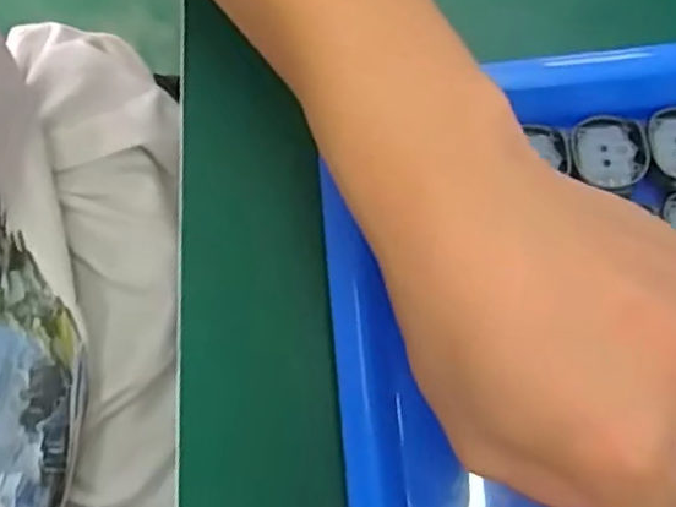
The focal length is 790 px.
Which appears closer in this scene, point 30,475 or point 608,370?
point 608,370

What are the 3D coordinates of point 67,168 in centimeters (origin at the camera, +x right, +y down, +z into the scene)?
(-12.9, -4.0, 39.0)

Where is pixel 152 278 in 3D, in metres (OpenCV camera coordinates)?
(-0.090, 0.013, 0.392)

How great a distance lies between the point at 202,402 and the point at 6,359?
0.09 m

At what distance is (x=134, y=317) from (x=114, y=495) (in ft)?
0.28

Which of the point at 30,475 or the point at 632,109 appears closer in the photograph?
the point at 632,109

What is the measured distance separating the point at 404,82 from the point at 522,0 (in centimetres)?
13.8

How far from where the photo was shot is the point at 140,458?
38.7cm

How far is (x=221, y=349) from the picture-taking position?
0.30 meters

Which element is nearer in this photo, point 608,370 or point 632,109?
point 608,370

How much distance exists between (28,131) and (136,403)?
0.443 ft

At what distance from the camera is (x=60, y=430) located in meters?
0.33

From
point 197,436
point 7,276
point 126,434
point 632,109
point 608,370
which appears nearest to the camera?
point 608,370

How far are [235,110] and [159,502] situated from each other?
209 mm

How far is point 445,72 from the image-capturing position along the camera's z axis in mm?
209

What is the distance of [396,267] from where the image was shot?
0.21 metres

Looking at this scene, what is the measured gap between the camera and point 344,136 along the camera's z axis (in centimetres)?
20.9

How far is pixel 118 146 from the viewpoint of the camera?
0.40m

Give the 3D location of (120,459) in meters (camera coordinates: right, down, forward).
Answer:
(-0.104, 0.100, 0.385)

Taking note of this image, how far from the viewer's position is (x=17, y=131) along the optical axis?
353 mm

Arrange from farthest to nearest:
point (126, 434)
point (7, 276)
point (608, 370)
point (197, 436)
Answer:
1. point (126, 434)
2. point (7, 276)
3. point (197, 436)
4. point (608, 370)

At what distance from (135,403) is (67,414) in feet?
0.18

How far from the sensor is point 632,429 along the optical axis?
0.548 ft
